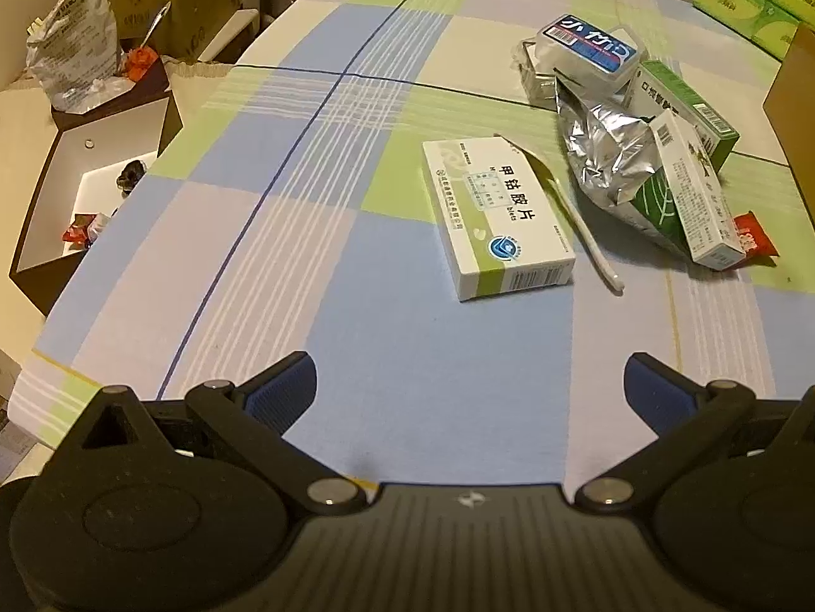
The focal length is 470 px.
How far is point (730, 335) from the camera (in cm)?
27.8
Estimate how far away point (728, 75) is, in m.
0.53
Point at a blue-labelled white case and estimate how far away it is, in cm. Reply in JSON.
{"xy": [591, 48], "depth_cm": 37.7}
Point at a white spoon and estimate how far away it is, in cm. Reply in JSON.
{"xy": [588, 237], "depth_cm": 31.5}
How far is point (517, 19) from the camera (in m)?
0.55
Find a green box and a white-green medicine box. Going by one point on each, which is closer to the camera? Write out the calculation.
Green box: pixel (689, 112), depth ≈ 35.7 cm
White-green medicine box: pixel (499, 219), depth ≈ 28.7 cm
Depths: 28.7 < 35.7
Closer: white-green medicine box
